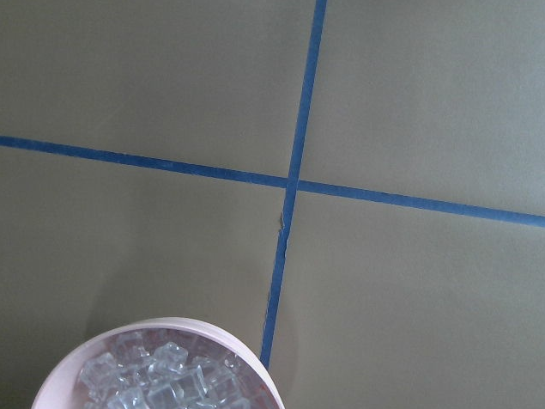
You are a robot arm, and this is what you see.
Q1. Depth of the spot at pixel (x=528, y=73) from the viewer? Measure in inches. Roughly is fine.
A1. 15 in

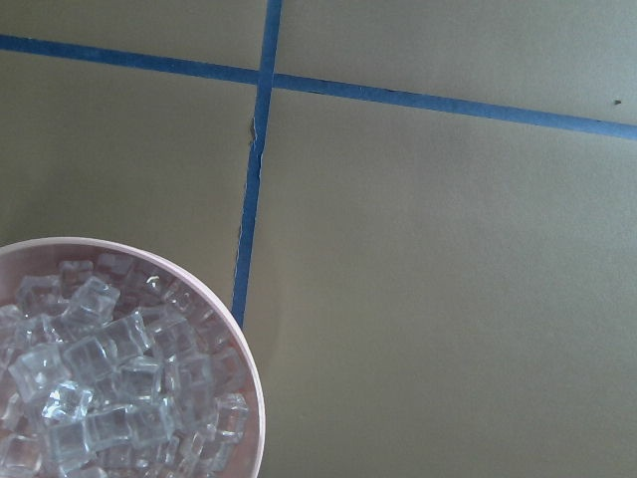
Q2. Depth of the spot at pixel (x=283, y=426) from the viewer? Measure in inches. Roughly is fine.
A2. 14 in

